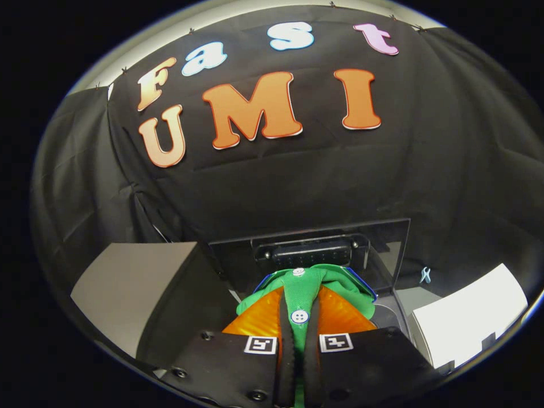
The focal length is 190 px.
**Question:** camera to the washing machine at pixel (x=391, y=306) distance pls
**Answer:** 0.298 m

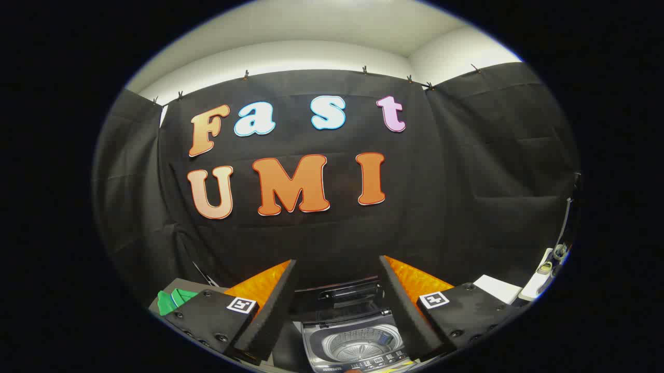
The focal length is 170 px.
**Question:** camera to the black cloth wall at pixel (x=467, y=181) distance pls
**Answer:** 0.901 m

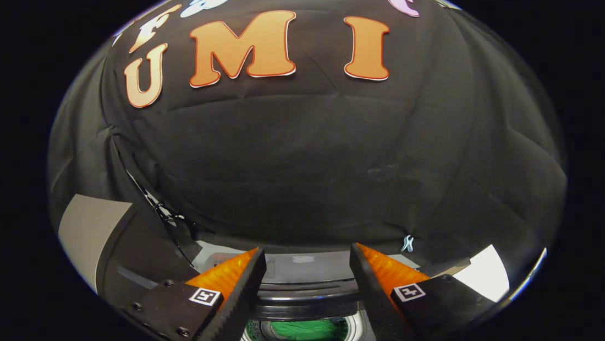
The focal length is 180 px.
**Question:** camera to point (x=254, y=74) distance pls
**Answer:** 0.510 m

